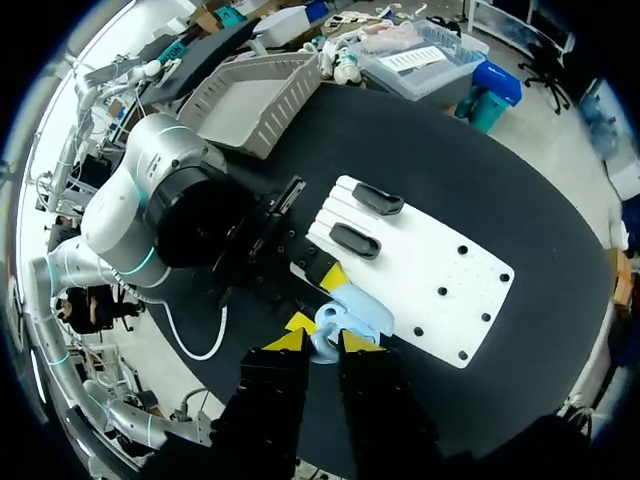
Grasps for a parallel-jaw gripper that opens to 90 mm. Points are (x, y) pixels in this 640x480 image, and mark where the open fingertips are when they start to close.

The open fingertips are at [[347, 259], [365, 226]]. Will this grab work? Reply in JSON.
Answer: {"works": true}

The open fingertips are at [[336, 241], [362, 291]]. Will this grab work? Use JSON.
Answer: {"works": false, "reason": "finger_hits_object"}

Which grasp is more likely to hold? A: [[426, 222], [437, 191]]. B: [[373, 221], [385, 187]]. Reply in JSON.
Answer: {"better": "B", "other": "misses"}

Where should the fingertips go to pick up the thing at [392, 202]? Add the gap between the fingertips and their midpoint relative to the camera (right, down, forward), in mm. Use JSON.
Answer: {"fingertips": [[369, 219], [385, 188]], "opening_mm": 49, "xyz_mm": [70, -63, 268]}

